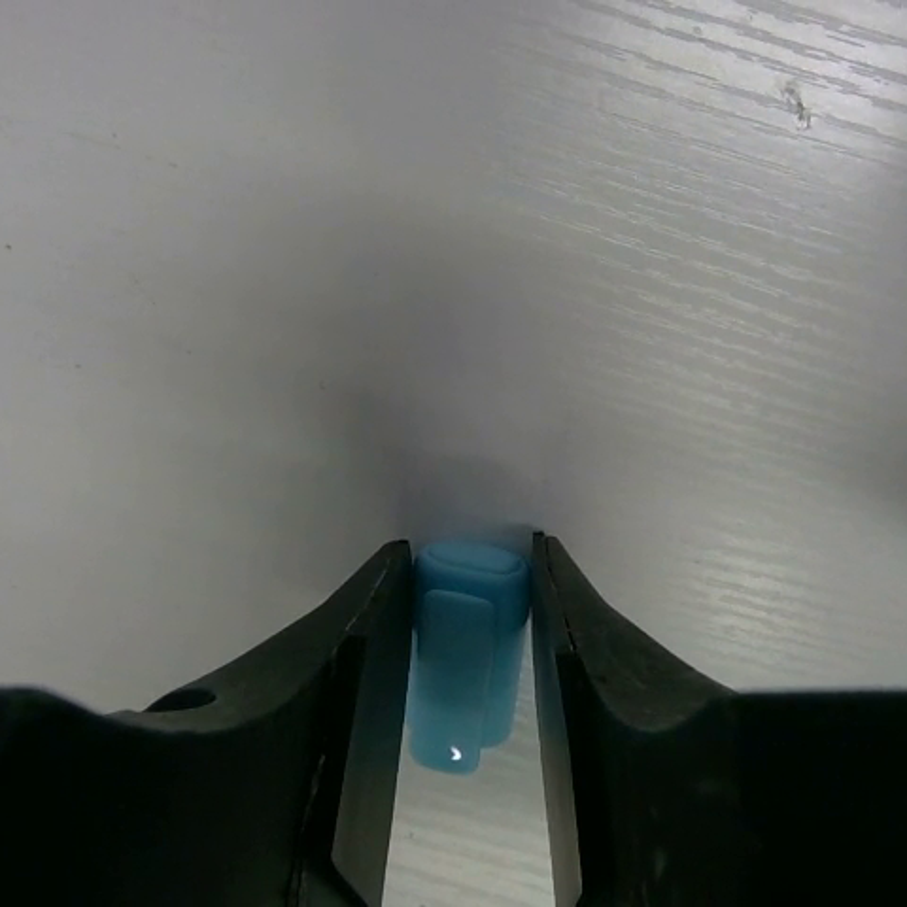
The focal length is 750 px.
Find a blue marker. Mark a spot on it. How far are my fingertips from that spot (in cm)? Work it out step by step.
Where the fingertips would meet: at (472, 555), depth ~ 14.9 cm
Blue marker: at (471, 586), depth ~ 13.6 cm
Forward = object depth - fingertip depth = 13.6 - 14.9 = -1.3 cm
Right of the fingertips ~ 0.0 cm
Down from the fingertips ~ 0.4 cm
Distance = sqrt(forward**2 + right**2 + down**2) = sqrt((-1.3)**2 + 0.0**2 + 0.4**2) = 1.4 cm
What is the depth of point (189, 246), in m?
0.14
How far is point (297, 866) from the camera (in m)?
0.07
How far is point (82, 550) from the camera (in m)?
0.16
